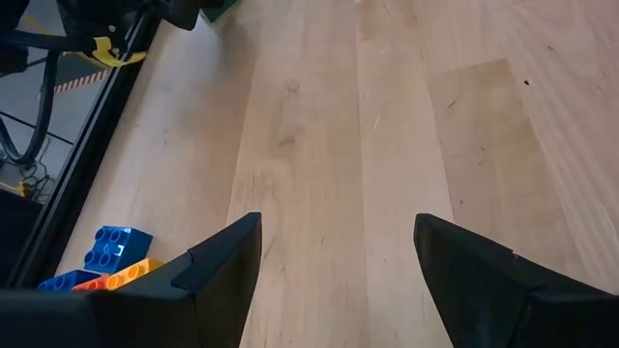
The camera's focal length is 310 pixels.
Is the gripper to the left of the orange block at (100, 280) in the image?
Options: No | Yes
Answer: No
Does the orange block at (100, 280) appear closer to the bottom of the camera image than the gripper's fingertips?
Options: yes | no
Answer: yes
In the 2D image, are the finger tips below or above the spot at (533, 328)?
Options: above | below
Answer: above
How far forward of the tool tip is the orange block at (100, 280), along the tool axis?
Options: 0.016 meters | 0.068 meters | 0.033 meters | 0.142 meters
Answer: 0.068 meters
